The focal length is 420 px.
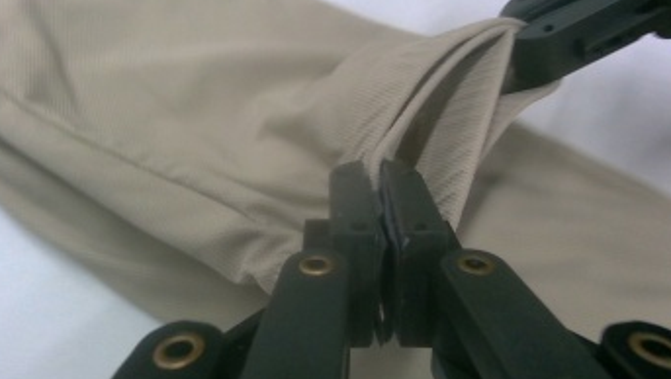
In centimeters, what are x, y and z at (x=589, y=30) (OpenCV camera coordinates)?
(8.1, -5.1, 13.3)

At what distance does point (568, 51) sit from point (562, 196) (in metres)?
0.075

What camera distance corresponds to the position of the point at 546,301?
158 mm

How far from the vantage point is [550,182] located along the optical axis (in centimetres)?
19.4

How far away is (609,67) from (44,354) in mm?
312

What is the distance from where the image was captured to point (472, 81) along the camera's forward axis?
0.131 meters

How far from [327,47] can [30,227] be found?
15.2cm

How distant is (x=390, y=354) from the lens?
0.432ft

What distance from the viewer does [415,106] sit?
11.8 cm

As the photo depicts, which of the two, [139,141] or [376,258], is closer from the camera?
[376,258]

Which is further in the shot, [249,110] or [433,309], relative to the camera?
[249,110]

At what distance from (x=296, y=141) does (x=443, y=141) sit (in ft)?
0.217

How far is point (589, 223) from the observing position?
183 millimetres

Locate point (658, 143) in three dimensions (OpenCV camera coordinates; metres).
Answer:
(0.169, -0.024, 0.222)

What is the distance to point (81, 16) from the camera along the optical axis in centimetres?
19.8

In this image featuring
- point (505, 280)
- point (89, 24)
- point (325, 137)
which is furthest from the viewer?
point (89, 24)

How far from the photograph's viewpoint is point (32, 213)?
13.4cm

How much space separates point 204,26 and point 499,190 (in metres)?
0.165

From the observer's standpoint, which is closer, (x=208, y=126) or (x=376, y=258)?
(x=376, y=258)

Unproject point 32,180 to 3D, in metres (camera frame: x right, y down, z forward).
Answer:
(-0.103, -0.003, 0.141)

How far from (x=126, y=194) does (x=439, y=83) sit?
0.105m

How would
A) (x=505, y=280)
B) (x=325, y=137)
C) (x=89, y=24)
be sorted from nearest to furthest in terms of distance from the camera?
(x=505, y=280)
(x=325, y=137)
(x=89, y=24)

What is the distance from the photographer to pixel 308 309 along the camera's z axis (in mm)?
61
